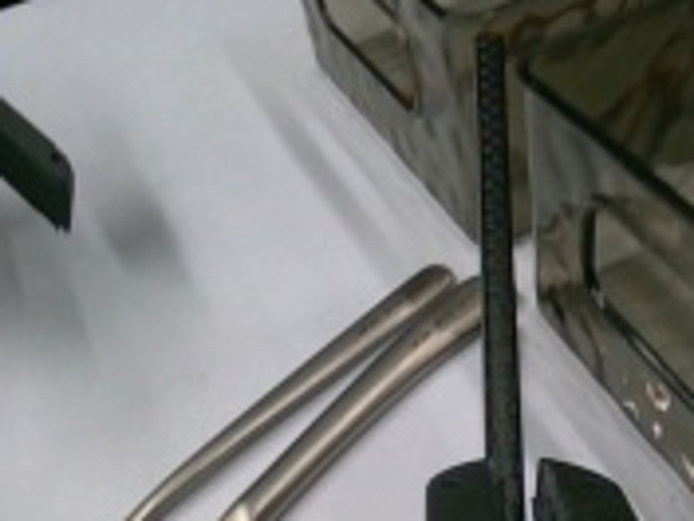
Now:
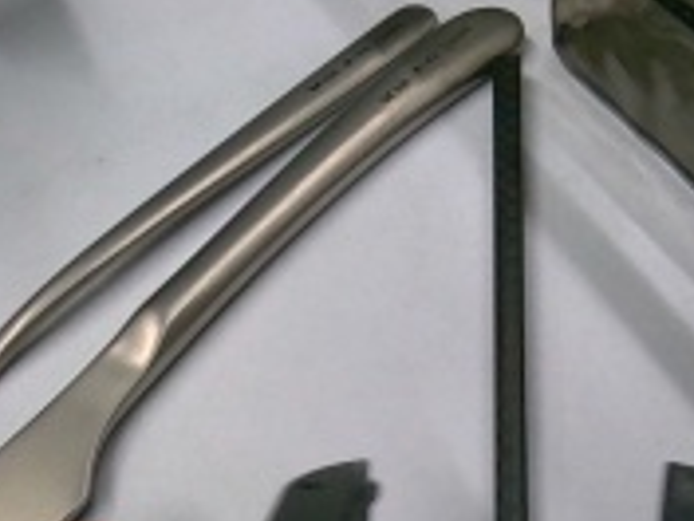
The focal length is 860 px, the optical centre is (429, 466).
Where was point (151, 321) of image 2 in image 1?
[243, 511]
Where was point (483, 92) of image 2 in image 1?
[479, 341]
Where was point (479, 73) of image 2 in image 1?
[480, 325]
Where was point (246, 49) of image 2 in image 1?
[311, 290]
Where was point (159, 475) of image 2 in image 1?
out of view
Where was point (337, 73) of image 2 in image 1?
[379, 317]
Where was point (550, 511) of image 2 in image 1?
out of view
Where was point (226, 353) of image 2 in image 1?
out of view
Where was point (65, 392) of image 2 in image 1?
out of view
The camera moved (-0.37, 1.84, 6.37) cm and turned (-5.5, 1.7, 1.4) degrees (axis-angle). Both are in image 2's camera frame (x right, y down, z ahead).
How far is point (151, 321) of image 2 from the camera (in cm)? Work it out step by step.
Match in image 1: (243, 511)
Lens distortion: small
Corrected for the turn = (243, 511) rotated by (5.5, -1.7, -1.4) degrees = (216, 433)
Disparity in y = 433 - 321 = 112 px
Pixels from centre = 433 - 466 = -33 px
Depth = (focal length × move down - pixels from centre × move ahead) / disparity = (860 × 1.84 - (-33) × 6.37) / 112 = (1582.4 - (-210.21)) / 112 = 1792.61 / 112 = 16.0 cm
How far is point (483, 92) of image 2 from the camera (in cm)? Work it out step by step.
Match in image 1: (479, 341)
Lens distortion: small
Corrected for the turn = (479, 341) rotated by (5.5, -1.7, -1.4) degrees = (450, 255)
Disparity in y = 255 - 92 = 163 px
Pixels from centre = 255 - 466 = -211 px
Depth = (focal length × move down - pixels from centre × move ahead) / disparity = (860 × 1.84 - (-211) × 6.37) / 163 = (1582.4 - (-1344.07)) / 163 = 2926.47 / 163 = 18.0 cm
